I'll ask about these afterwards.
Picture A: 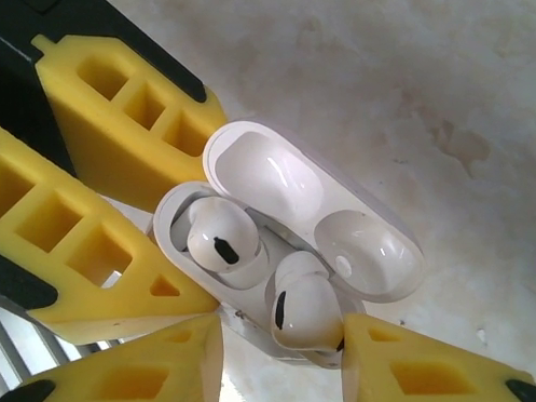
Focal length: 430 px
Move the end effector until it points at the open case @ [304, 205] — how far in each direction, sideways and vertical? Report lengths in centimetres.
Right: 0.6 centimeters, then up: 2.4 centimeters

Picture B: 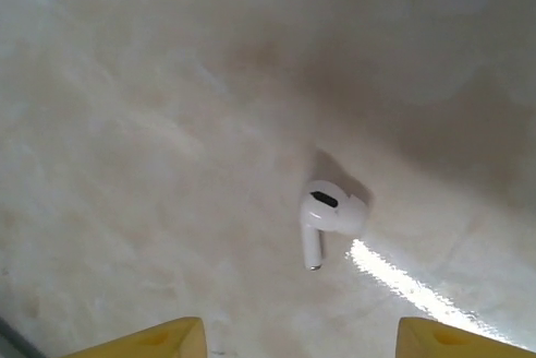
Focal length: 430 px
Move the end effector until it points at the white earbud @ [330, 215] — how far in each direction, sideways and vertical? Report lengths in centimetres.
Right: 1.0 centimeters, then up: 0.2 centimeters

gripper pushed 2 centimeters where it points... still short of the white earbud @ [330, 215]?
Yes

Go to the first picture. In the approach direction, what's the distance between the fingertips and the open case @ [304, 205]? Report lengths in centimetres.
Approximately 1.5 centimeters

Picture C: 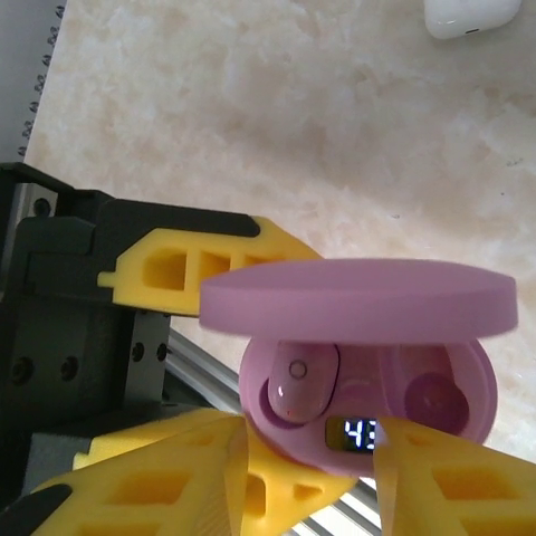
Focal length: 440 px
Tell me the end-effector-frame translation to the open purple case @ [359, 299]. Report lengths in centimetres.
Right: 0.7 centimeters, then up: 4.0 centimeters, then back: 1.1 centimeters

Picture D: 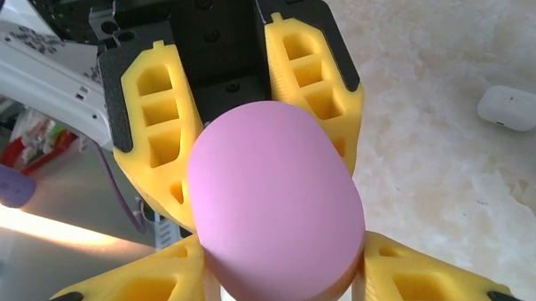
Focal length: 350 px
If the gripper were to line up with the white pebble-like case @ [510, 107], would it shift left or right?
Right

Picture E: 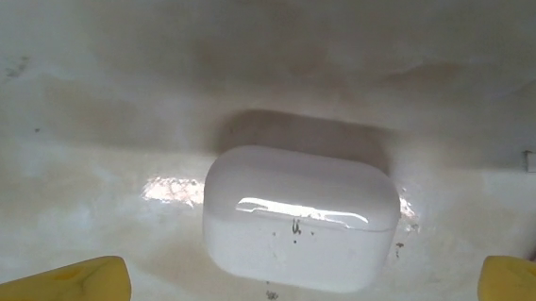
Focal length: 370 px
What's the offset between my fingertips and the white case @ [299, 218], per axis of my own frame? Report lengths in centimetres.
Left: 0.1 centimeters, then up: 0.4 centimeters, then forward: 1.7 centimeters

